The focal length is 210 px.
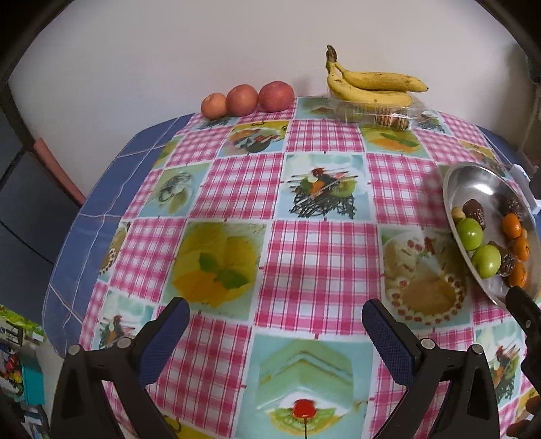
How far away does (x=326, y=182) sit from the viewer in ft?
0.867

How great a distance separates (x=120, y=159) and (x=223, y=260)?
21.74 inches

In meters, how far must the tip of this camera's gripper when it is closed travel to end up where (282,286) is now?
0.078

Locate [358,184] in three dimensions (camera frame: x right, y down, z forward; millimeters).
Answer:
(111, -69, 252)

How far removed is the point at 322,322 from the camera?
18.1cm

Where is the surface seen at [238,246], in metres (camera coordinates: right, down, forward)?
(-0.041, 0.011, 0.240)

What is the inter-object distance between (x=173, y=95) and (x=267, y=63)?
297 mm

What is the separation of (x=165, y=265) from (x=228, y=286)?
10.0 cm

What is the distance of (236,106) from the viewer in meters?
0.392

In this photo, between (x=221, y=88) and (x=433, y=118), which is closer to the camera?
(x=433, y=118)

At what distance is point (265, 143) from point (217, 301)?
0.862 feet

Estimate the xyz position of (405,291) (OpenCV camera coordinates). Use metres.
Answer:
(0.134, 0.055, 0.177)

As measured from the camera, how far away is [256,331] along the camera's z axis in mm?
186

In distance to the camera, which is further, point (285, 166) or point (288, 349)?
point (285, 166)

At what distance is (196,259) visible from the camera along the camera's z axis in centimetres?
24.1

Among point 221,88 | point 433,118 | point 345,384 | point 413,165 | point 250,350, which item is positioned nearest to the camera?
point 345,384

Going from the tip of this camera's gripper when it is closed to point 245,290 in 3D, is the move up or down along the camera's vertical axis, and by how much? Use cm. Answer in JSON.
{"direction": "down", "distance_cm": 2.1}

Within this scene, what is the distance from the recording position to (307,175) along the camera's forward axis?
0.904 feet

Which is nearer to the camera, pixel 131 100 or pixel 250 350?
pixel 250 350

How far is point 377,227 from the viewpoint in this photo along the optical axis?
0.219 meters

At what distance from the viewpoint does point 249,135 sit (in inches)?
13.90

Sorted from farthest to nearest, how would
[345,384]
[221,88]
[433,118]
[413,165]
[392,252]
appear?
[221,88]
[433,118]
[413,165]
[392,252]
[345,384]

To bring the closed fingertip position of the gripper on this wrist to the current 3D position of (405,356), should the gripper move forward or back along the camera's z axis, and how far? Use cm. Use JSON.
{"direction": "back", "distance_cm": 7.1}

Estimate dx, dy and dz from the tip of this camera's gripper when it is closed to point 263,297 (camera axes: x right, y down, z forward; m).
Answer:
(-0.010, 0.026, 0.073)

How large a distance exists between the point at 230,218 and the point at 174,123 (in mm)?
464

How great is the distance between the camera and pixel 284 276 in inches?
8.35

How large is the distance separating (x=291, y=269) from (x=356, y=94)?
1.009 feet
